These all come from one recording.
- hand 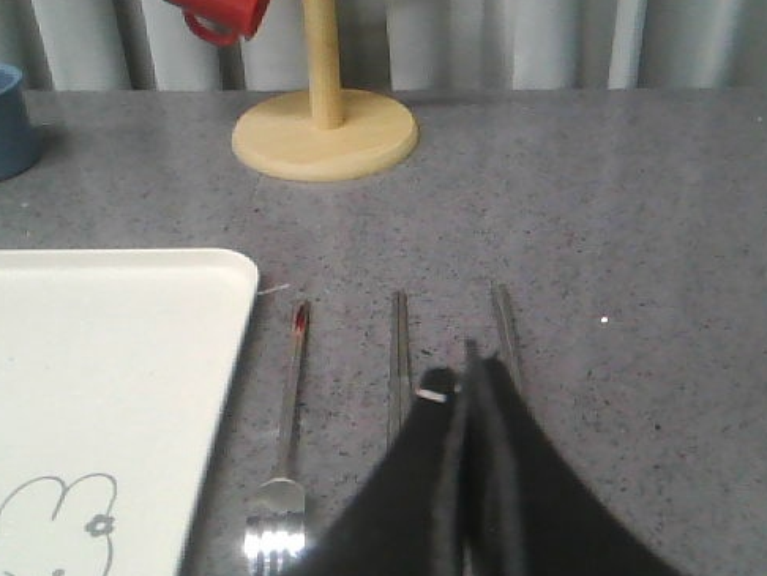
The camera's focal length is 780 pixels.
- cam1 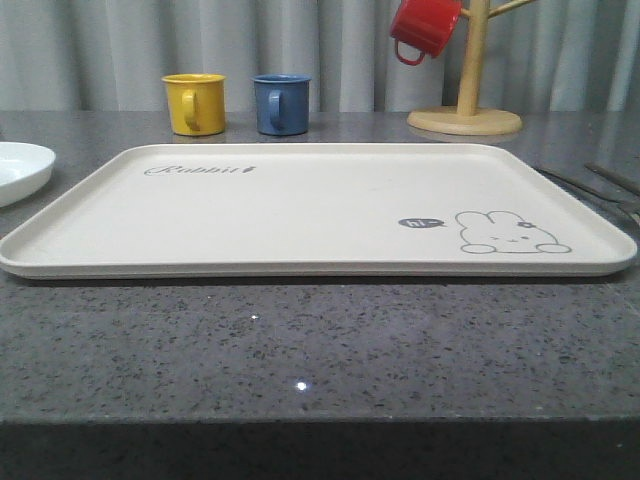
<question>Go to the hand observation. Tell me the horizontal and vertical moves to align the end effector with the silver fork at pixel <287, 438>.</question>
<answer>To aim the arm at the silver fork at pixel <287, 438>, jog it 0.084 m to the left and 0.161 m down.</answer>
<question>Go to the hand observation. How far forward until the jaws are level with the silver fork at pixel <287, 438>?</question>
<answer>For the fingertips to be even with the silver fork at pixel <287, 438>, the arm must advance 0.213 m.</answer>
